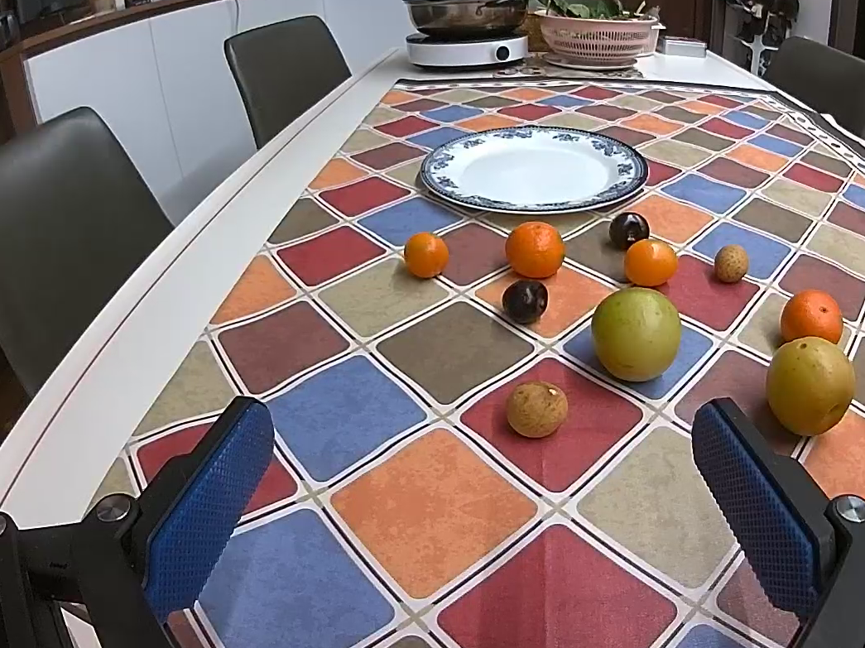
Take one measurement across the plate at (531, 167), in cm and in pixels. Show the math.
Real span ~ 21.9 cm
Edges: (420, 169), (647, 169)
Apparent span = 647 - 420 = 227 px
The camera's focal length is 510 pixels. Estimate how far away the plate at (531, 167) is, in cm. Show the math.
Depth = focal length * real span / apparent span = 510 * 21.9 / 227 = 49.2 cm
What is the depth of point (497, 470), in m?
0.218
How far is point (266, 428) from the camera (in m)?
0.106
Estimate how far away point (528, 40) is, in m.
1.020
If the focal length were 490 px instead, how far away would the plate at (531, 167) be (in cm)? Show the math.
Depth = focal length * real span / apparent span = 490 * 21.9 / 227 = 47.3 cm
